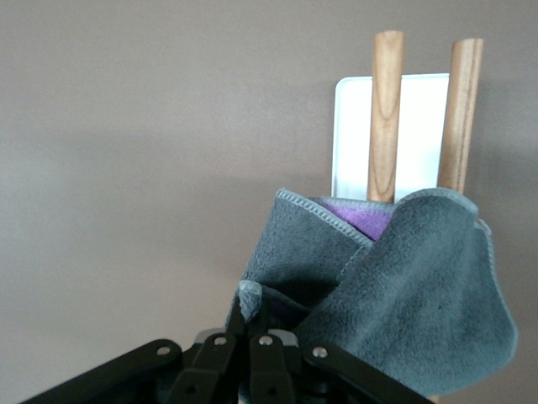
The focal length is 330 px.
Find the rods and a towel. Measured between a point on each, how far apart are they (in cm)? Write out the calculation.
Rods: at (386, 110), depth ≈ 16.5 cm
Towel: at (420, 295), depth ≈ 16.9 cm
Offset in the image plane ≈ 9.7 cm
Depth offset = 16.9 − 16.5 = 0.4 cm
Straight-line distance = √(offset in the image plane² + depth offset²) = √(9.7² + 0.4²) = 9.7 cm
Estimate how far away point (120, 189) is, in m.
0.375
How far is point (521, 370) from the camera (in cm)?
29.5
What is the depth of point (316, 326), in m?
0.150
